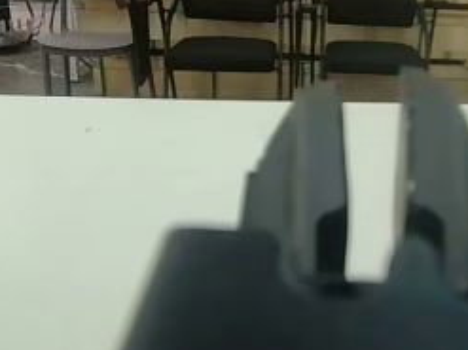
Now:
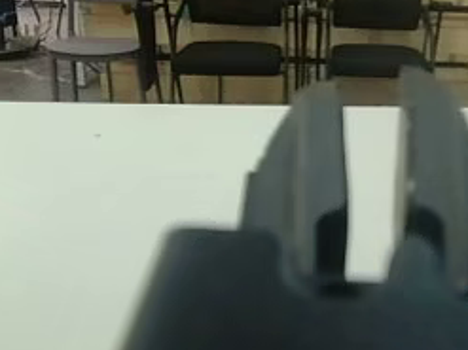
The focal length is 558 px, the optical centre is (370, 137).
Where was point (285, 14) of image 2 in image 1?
[279, 10]
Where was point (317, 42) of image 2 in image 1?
[311, 38]
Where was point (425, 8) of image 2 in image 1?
[420, 5]
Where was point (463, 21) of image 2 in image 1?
[458, 19]
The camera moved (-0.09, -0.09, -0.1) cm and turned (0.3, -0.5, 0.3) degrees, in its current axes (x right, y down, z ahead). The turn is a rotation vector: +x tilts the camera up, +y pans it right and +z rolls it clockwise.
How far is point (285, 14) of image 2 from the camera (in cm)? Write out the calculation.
Same point in image 1: (279, 10)
Lens distortion: small
With the camera's turn undone = (279, 10) rotated by (-0.3, 0.5, -0.3) degrees = (283, 14)
Parallax in x = 283 - 285 = -2 px, too small to triangulate
Depth by eye ≈ 276.3 cm
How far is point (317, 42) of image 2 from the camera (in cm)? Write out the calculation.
Same point in image 1: (311, 38)
Lens distortion: small
With the camera's turn undone = (311, 38) rotated by (-0.3, 0.5, -0.3) degrees = (315, 41)
Parallax in x = 315 - 317 = -2 px, too small to triangulate
Depth by eye ≈ 290.0 cm
